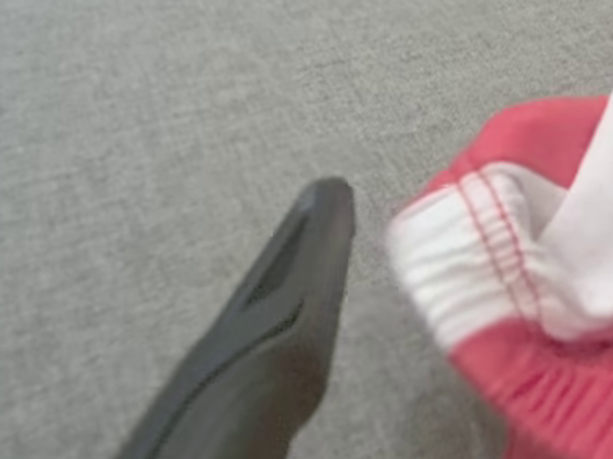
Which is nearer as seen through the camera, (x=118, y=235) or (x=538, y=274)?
(x=538, y=274)

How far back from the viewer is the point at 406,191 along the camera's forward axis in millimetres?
146

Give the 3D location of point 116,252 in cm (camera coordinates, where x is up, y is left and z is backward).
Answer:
(-0.4, 3.1, -14.4)

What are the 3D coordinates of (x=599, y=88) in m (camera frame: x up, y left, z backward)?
(0.031, -0.064, -0.159)

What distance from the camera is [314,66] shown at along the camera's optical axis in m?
0.173

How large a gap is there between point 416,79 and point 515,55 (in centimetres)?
2.5

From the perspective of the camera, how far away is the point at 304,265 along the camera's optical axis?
0.091 meters

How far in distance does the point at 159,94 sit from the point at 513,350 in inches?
4.11

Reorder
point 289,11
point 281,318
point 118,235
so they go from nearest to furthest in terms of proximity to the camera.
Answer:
1. point 281,318
2. point 118,235
3. point 289,11

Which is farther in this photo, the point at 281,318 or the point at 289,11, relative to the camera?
the point at 289,11

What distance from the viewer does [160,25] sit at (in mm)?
189

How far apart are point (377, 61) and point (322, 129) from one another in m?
0.025

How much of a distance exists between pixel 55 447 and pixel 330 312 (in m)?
0.053

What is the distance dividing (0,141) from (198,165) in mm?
39

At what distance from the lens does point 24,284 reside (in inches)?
5.58

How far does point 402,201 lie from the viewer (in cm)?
14.5

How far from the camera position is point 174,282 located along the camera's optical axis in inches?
5.45

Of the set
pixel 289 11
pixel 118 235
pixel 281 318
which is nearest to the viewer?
pixel 281 318

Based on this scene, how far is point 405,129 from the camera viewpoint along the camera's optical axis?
157mm

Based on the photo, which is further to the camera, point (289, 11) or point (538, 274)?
point (289, 11)

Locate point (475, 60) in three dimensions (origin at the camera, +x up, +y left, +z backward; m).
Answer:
(0.039, -0.038, -0.170)

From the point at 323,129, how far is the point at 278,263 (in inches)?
2.78

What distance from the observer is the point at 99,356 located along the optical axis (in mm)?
131
